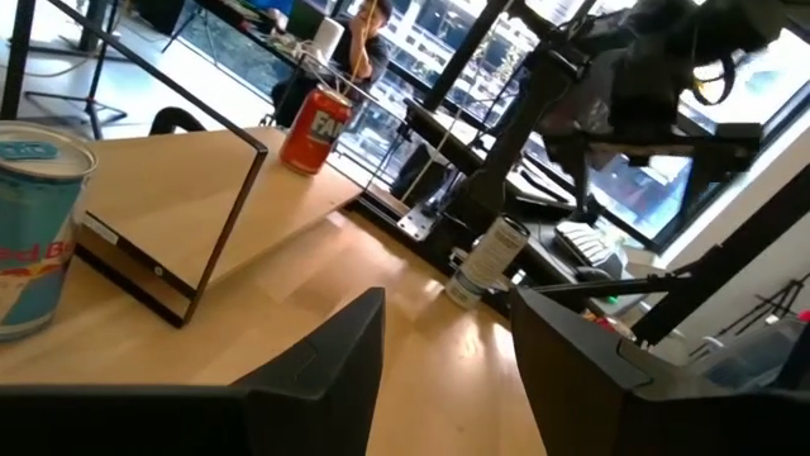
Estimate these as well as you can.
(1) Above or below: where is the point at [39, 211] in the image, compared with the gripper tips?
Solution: Above
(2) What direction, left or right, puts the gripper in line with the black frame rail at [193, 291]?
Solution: Left
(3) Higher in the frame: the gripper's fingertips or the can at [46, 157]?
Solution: The can at [46, 157]
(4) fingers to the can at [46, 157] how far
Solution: Approx. 24.4 centimetres
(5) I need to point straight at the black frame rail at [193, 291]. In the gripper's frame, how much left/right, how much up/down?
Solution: Left by 18.2 centimetres, then down by 10.0 centimetres
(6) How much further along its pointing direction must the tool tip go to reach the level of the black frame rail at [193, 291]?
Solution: Approx. 19.1 centimetres
